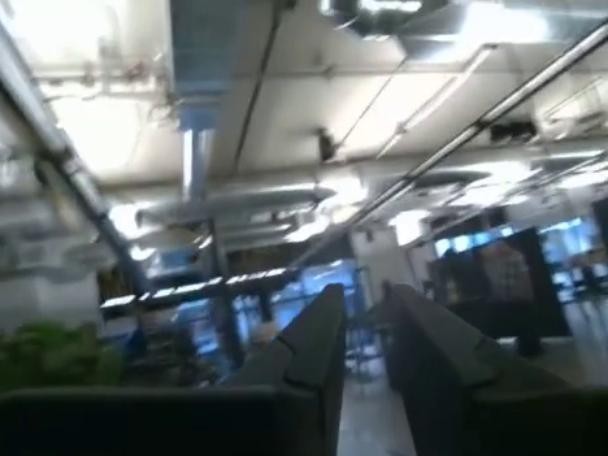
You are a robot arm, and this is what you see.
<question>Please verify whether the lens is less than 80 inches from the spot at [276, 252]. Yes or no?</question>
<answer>No</answer>
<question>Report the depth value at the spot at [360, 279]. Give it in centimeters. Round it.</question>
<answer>It's 473 centimeters away.</answer>
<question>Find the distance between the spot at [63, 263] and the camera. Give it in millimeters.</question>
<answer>4082 millimeters from the camera.</answer>
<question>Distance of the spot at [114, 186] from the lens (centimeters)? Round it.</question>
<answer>It's 402 centimeters away.</answer>
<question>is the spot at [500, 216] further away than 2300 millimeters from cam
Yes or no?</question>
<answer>Yes</answer>
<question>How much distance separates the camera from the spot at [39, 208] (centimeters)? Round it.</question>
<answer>About 381 centimeters.</answer>
